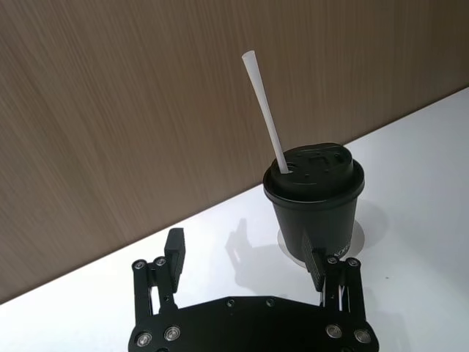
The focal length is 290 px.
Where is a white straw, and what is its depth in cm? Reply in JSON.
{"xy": [250, 60], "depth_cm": 17.7}
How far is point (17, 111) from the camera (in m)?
0.281
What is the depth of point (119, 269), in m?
0.345
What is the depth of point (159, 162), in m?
0.368
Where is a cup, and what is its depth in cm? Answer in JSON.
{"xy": [313, 198], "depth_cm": 23.3}
